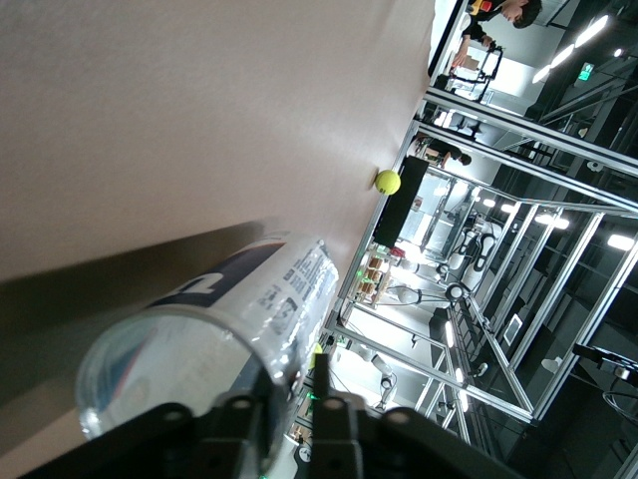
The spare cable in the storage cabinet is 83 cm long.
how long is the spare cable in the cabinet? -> The spare cable is 83 cm long.
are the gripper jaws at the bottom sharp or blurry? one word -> Blurry
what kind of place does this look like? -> A robotics lab or workshop
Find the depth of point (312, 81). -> Approx. 289 mm.
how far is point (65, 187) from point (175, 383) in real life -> Approx. 102 mm.
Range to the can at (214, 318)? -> Approx. 133 mm.
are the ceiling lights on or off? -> Switched on
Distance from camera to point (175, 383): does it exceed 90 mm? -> Yep.
